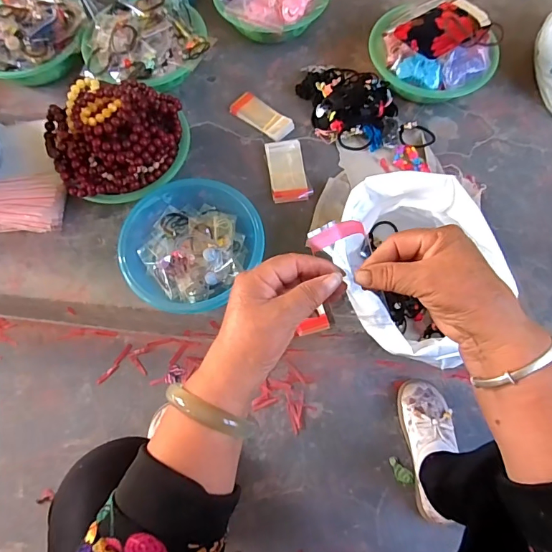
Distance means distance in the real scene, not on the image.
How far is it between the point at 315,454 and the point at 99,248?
551 mm

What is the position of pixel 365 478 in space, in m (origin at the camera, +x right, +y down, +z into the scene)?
(0.167, 0.377, 0.767)

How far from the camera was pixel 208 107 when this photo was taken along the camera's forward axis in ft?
2.76

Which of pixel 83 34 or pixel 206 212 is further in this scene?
pixel 83 34

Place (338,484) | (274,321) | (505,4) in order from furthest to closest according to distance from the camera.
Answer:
(505,4) → (338,484) → (274,321)

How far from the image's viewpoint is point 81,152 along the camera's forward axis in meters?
0.68

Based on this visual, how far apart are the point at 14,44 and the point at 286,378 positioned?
0.83 meters

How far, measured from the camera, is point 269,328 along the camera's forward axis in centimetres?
29.2

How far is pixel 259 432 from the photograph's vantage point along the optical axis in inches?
31.27

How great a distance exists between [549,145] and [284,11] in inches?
22.88

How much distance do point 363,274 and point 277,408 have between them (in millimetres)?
558

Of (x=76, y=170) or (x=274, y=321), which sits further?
(x=76, y=170)

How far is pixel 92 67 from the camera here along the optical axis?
2.569 feet

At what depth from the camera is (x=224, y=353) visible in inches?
11.78

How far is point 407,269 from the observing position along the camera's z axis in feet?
1.00

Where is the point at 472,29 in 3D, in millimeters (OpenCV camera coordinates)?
(352, -442, 739)

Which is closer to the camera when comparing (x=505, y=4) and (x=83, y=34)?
(x=83, y=34)

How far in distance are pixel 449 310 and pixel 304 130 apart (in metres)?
0.61

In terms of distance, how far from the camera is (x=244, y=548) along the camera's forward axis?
73.2 cm

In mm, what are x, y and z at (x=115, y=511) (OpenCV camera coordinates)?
(-109, 160, 281)

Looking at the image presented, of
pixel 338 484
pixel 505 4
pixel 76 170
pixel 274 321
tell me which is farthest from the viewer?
pixel 505 4

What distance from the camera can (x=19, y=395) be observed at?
833mm

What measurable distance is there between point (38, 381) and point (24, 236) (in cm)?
30.9
